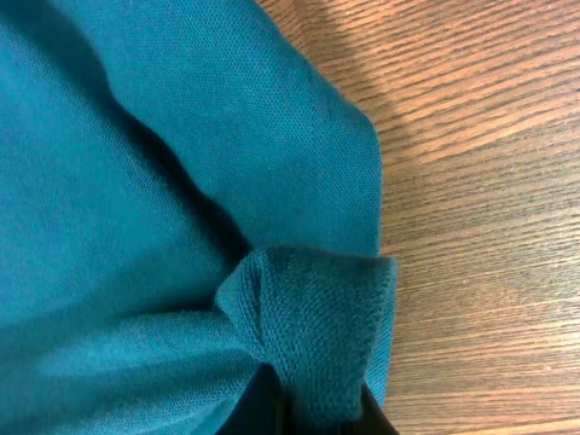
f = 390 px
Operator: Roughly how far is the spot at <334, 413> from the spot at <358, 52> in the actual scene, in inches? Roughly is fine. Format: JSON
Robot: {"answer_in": 5}
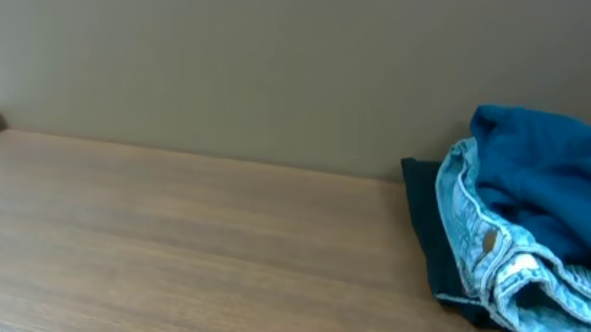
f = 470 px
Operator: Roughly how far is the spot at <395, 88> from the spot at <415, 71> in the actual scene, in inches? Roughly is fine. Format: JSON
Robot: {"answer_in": 1}
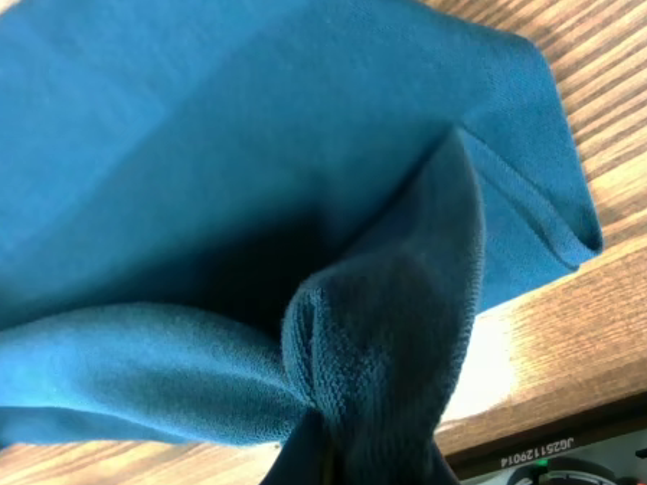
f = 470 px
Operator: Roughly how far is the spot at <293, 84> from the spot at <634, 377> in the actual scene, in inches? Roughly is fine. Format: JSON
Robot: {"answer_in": 9}
